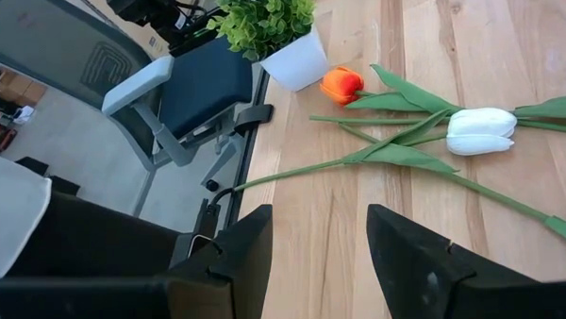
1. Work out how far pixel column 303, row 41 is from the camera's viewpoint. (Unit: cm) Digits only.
31.8
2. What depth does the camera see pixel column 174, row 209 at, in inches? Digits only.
68.7
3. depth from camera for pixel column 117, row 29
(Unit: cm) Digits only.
132.6
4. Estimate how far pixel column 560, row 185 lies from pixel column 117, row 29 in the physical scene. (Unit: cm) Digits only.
155.3
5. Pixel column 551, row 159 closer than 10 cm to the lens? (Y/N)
N
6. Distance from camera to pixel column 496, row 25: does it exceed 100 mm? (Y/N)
Y
